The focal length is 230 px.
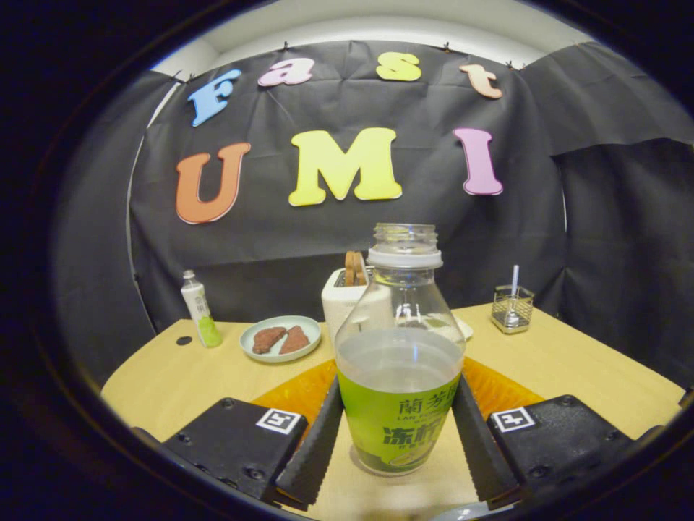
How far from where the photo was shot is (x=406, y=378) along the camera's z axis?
0.259 ft

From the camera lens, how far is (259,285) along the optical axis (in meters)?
0.69

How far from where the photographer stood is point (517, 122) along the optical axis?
1.992 ft

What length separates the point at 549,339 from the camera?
0.33m

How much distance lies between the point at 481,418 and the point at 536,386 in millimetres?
328

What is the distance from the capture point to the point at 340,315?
38.7 cm

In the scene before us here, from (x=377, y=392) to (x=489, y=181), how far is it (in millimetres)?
817

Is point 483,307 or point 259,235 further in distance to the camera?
point 259,235

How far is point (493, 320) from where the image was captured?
18.18 inches

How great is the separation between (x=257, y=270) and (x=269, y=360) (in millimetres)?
350

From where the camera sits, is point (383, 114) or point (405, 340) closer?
point (405, 340)

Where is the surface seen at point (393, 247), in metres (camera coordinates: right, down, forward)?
(0.020, -0.007, 0.097)

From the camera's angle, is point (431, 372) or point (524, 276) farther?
point (524, 276)

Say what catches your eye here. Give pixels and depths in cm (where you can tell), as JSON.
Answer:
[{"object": "straw", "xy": [515, 279], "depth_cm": 45.2}, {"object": "orange coaster", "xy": [296, 395], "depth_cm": 9.4}, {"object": "wooden table", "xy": [581, 369], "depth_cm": 19.4}, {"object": "uncapped clear bottle", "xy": [399, 362]}, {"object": "small green-labelled bottle", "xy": [199, 310]}]

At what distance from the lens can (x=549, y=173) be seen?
0.61 m

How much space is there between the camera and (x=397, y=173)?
0.66 meters

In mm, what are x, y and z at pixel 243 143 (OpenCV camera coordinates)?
(-393, -456, 655)

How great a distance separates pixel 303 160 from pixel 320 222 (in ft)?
0.80
